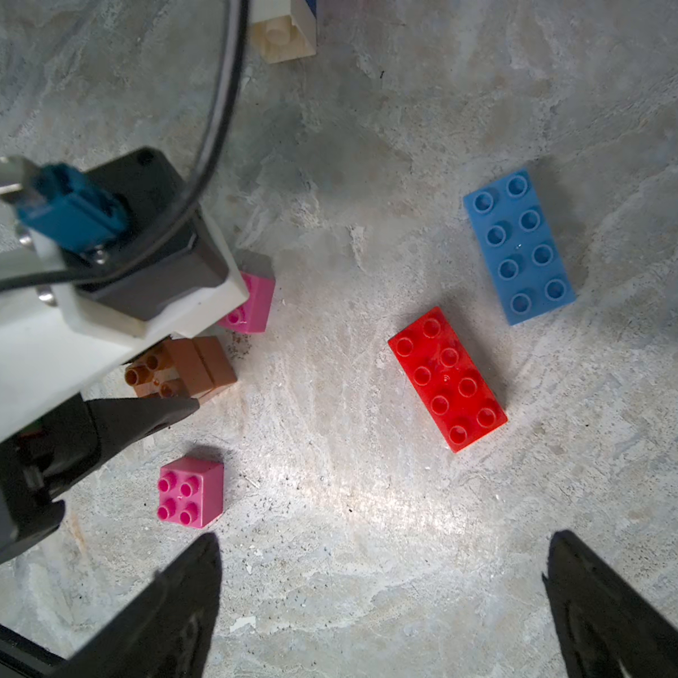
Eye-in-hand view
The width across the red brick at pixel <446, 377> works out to 3 cm.
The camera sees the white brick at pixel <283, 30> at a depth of 20 cm.
